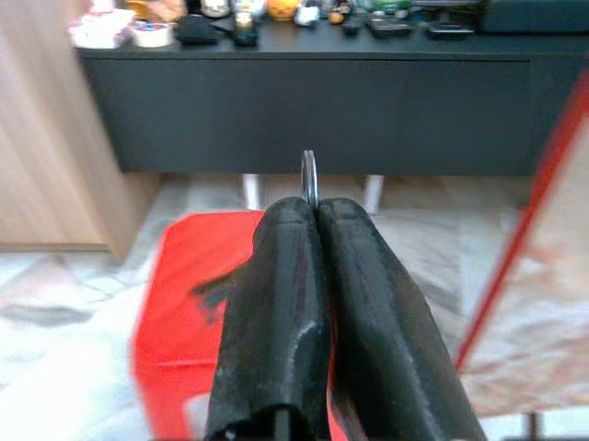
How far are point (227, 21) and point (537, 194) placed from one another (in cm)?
92.3

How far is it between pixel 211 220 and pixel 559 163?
0.44 metres

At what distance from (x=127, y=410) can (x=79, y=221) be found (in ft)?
1.61

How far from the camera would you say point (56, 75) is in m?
0.81

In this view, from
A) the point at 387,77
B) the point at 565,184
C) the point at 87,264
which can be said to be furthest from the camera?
the point at 87,264

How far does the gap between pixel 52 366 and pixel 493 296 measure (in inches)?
37.13

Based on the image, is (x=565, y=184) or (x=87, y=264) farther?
(x=87, y=264)

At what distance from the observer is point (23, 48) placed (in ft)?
2.35

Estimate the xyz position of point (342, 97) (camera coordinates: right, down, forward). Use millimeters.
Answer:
(122, -300, 925)

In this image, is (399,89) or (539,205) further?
(399,89)

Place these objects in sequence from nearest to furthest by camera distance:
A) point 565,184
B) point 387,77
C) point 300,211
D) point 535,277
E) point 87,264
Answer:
1. point 300,211
2. point 565,184
3. point 535,277
4. point 387,77
5. point 87,264

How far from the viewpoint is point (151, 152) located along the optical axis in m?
1.03

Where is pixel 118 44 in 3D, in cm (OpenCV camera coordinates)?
(-41.7, -41.4, 87.9)

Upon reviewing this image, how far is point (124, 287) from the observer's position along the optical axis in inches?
40.62

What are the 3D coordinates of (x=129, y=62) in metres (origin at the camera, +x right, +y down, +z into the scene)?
(-0.387, -0.366, 0.871)

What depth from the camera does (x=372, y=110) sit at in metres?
0.94

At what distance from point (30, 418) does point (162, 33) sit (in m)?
0.90

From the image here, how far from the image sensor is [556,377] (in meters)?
0.50

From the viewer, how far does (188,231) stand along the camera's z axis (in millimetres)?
552

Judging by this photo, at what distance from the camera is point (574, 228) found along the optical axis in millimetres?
319

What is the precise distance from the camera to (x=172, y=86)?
90.6cm

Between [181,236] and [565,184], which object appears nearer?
[565,184]

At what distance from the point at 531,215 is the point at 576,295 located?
0.13 m
